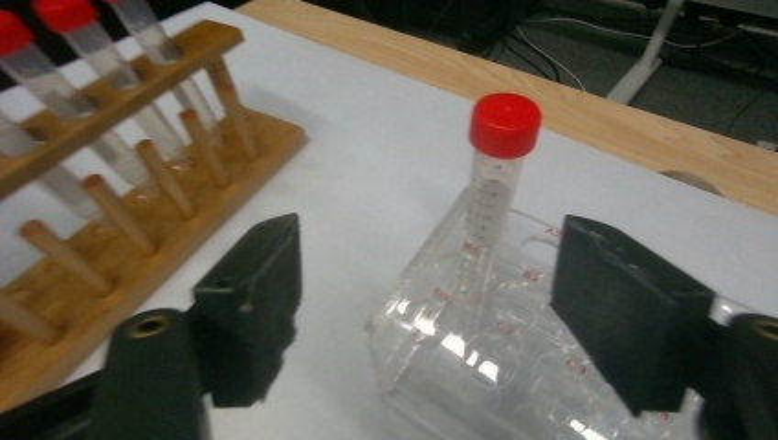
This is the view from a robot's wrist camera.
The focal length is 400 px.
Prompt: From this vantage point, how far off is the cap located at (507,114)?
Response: 118 millimeters.

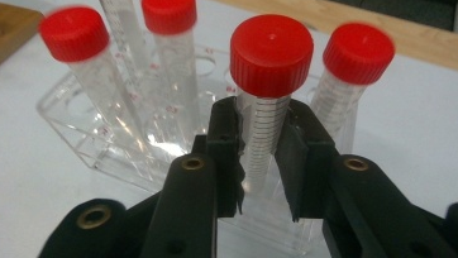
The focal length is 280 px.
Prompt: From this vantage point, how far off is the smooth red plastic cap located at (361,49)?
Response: 86 millimeters.

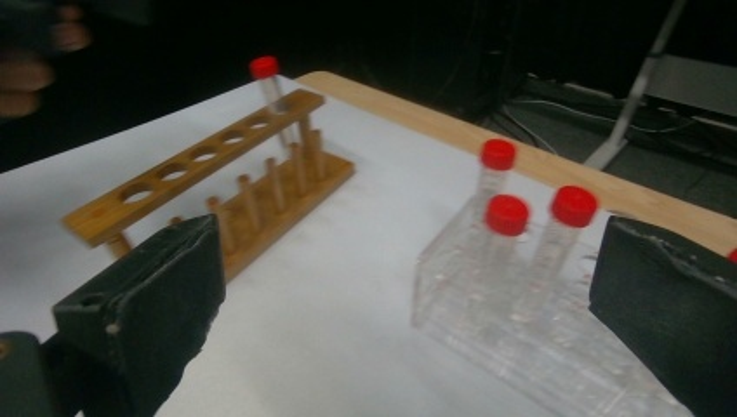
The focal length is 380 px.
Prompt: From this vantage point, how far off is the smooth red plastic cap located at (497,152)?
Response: 221 millimeters.

